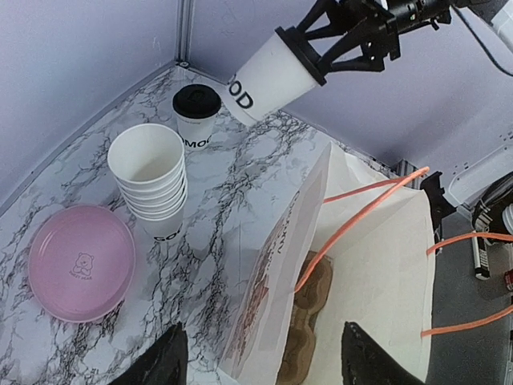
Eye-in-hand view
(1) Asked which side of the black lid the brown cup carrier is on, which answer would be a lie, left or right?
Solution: Left.
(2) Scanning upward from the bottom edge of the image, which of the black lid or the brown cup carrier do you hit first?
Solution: The brown cup carrier.
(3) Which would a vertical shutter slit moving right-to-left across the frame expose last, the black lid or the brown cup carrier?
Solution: The black lid.
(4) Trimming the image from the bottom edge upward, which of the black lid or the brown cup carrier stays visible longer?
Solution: The black lid.
